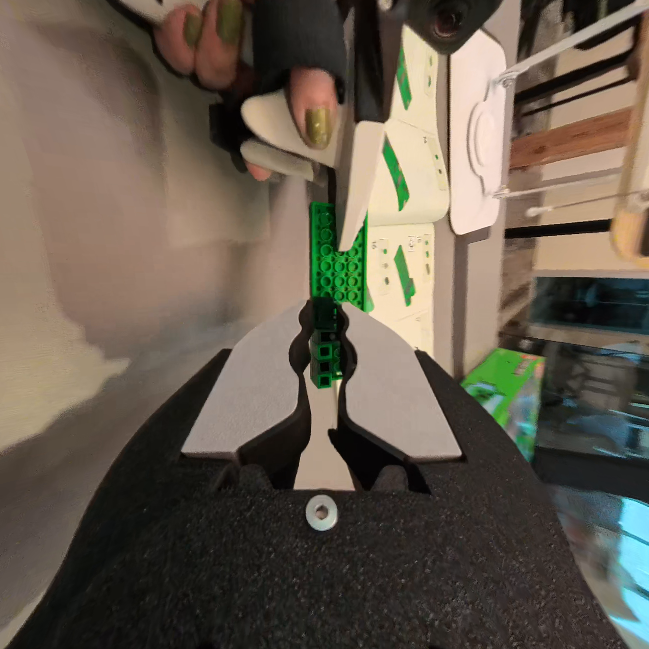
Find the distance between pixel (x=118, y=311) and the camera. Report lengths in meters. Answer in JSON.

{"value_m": 0.141}

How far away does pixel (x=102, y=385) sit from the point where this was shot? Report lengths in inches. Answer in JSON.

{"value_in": 5.6}

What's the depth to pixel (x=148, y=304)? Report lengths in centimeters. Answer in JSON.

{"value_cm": 14.9}

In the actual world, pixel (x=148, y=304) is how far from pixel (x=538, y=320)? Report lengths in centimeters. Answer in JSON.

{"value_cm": 437.8}

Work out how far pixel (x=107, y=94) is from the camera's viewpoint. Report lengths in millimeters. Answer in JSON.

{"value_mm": 125}

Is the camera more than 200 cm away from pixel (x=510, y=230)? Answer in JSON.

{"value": false}

